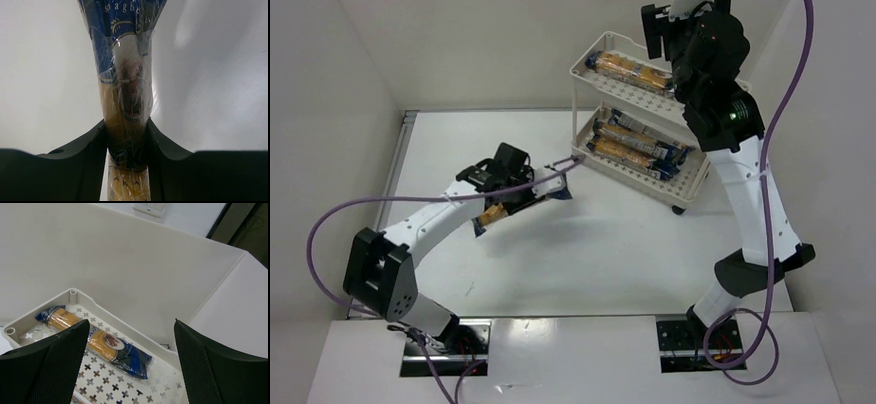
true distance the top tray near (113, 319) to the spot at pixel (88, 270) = 7.5in
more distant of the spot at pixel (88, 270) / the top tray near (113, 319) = the spot at pixel (88, 270)
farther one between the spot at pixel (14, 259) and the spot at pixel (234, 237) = the spot at pixel (234, 237)
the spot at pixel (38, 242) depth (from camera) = 17.4in
